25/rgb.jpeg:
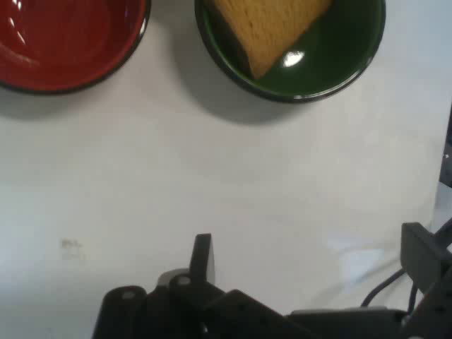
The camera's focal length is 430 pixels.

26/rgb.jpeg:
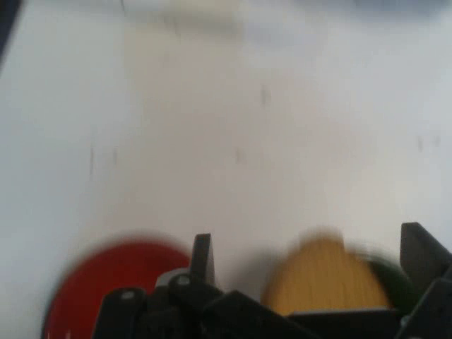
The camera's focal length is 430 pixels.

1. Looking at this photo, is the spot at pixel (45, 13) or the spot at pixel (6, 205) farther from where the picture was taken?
spot at pixel (45, 13)
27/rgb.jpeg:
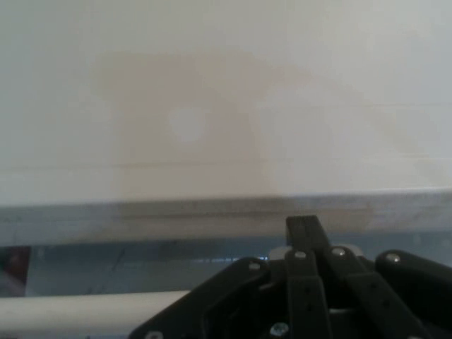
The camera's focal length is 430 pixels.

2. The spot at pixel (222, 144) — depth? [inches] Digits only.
9.1
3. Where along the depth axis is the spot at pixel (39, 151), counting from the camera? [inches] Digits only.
9.1
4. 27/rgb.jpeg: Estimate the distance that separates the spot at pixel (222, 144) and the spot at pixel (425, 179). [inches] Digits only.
4.2
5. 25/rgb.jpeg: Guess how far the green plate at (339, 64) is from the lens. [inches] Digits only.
14.9
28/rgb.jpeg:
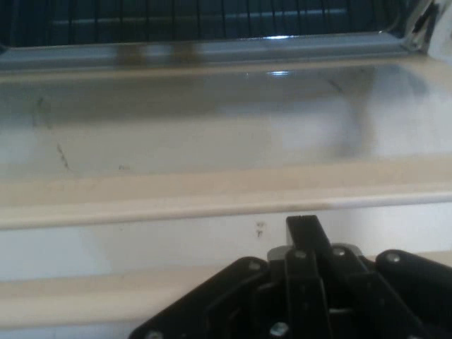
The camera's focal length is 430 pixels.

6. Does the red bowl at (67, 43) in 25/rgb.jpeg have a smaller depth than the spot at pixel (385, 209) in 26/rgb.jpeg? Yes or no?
Yes
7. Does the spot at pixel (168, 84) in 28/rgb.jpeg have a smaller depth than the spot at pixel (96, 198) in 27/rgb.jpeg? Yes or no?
No
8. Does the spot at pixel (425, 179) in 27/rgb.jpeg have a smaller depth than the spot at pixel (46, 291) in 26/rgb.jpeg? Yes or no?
Yes
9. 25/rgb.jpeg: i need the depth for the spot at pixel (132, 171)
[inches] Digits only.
15.3
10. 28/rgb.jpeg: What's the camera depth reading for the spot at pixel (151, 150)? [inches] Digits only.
15.7
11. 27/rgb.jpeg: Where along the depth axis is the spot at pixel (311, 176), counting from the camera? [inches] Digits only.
8.7
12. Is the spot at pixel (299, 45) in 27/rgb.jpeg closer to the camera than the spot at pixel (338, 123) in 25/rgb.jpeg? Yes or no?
Yes
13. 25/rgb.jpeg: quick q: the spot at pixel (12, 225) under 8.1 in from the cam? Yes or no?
No
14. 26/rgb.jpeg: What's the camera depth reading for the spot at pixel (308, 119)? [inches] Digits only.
17.6
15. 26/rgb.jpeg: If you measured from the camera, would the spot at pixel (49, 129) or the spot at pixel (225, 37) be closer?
spot at pixel (49, 129)
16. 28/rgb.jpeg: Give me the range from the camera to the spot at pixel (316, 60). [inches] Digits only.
17.0
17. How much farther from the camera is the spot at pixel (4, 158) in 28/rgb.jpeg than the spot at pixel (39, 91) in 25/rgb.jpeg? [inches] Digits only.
2.8
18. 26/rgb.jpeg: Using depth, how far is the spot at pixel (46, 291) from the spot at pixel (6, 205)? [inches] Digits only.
3.3
